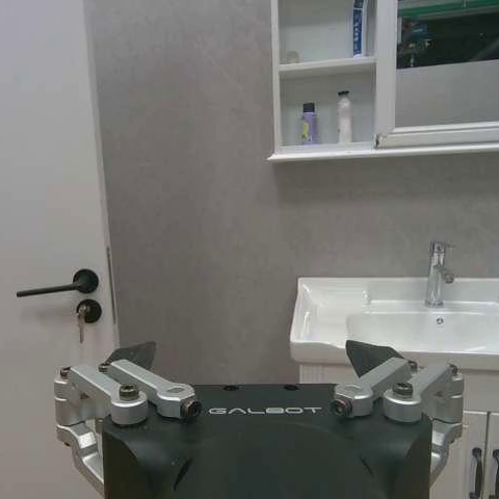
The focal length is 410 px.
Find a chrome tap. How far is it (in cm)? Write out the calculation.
Position in the image: (440, 274)
Edge pixels: (438, 306), (444, 242)
Size in pixels = √((444 − 438)² + (306 − 242)²) = 64 px
Real size ≈ 19.0 cm
Depth = focal length × real size ÷ size in pixels = 410 × 19.0 ÷ 64 = 121.7 cm
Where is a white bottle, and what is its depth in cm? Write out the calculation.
Position in the image: (345, 127)
Edge pixels: (345, 90), (345, 142)
Size in pixels = 142 − 90 = 52 px
Real size ≈ 14.5 cm
Depth = focal length × real size ÷ size in pixels = 410 × 14.5 ÷ 52 = 114.3 cm
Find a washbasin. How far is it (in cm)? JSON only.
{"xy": [489, 327], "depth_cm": 112.3}
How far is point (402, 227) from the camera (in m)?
1.244
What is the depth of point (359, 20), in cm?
113.9
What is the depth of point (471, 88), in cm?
108.8
